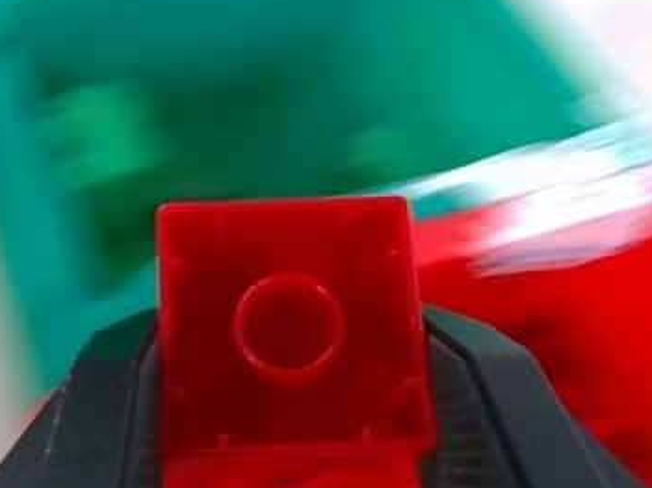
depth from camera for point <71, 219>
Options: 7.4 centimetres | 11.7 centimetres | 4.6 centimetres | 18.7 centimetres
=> 18.7 centimetres
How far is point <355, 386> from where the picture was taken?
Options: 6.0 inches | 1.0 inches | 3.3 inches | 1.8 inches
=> 3.3 inches
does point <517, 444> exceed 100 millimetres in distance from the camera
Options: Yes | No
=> No
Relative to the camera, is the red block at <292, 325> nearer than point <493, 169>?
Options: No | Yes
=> Yes
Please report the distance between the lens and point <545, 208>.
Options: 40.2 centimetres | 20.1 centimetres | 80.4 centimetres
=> 20.1 centimetres
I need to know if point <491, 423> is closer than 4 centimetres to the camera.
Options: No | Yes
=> No
